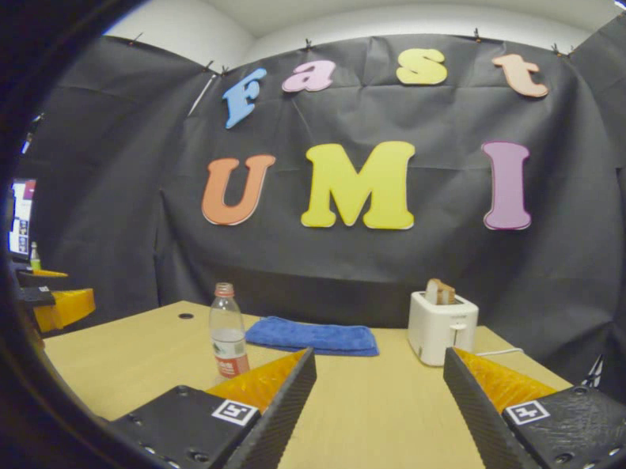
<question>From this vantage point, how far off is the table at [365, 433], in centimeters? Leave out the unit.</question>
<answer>28.1</answer>
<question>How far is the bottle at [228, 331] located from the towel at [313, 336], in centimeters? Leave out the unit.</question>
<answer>38.3</answer>
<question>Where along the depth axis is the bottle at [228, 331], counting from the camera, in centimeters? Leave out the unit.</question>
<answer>39.4</answer>
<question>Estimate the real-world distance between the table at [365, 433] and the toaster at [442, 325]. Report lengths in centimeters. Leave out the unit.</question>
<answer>29.9</answer>
